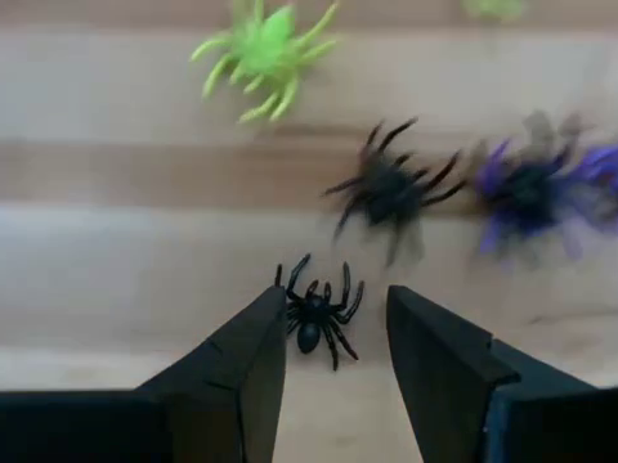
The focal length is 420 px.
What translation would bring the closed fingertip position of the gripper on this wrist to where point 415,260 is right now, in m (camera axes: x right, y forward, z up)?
(0.019, 0.002, 0.011)

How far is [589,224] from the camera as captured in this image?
10.7 centimetres

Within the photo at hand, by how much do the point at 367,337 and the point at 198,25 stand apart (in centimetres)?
9.2

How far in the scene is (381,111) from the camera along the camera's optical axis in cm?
10.2

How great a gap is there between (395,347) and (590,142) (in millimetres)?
69

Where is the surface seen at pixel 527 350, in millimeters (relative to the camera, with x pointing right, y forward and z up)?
(60, 116, -33)

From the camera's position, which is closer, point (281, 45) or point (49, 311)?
point (281, 45)

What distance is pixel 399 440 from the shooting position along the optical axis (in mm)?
124

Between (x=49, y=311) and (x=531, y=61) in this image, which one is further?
(x=49, y=311)

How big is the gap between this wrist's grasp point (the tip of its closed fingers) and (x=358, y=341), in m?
0.016

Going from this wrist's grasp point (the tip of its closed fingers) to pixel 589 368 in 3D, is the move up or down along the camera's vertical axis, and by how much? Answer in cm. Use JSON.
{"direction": "down", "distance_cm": 2.0}

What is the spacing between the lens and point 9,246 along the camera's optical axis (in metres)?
0.115

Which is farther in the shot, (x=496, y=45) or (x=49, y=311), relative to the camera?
(x=49, y=311)

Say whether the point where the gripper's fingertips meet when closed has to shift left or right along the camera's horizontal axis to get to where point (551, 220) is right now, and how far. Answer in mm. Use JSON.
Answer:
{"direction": "right", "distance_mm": 52}

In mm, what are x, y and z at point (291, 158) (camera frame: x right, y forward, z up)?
(-4, 106, 18)

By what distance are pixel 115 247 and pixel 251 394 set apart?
7.0cm

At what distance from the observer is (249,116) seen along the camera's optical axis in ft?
0.340

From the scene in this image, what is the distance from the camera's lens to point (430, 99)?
101mm

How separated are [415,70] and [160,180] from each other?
0.070m

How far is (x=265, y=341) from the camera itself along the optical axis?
74 mm

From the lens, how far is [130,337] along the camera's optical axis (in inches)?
4.72

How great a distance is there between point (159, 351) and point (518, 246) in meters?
0.104

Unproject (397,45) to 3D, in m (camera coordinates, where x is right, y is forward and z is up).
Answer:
(0.021, 0.098, 0.044)

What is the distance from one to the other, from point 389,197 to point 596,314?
0.213 ft

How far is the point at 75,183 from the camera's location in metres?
0.110
